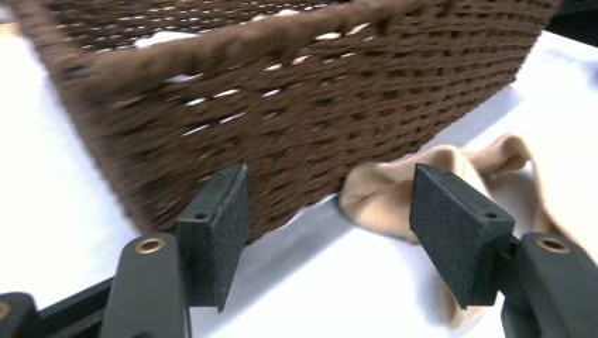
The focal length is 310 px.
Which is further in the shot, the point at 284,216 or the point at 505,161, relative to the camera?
the point at 505,161

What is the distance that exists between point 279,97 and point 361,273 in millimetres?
111

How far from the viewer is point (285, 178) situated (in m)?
0.154

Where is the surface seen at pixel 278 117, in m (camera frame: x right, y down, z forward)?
(-0.009, -0.021, 0.126)

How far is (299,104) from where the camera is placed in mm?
130

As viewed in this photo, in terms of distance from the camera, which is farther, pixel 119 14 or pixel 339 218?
pixel 119 14

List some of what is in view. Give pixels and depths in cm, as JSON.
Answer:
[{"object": "beige sock", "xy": [395, 196], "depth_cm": 18.9}, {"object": "basket wall", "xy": [282, 106], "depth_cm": 12.4}]

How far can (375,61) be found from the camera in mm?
144

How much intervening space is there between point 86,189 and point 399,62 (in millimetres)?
208

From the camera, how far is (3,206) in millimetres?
188

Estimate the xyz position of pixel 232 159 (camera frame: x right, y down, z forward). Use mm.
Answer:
(-23, -3, 103)

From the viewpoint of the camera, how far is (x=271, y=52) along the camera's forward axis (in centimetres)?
10.5

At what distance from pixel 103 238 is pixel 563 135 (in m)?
0.376

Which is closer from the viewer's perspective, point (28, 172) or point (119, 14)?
point (28, 172)

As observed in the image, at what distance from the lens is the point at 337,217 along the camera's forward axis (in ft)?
0.650

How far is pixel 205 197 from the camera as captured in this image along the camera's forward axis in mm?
80

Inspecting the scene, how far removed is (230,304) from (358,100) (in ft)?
0.406

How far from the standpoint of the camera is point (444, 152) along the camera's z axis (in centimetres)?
14.1
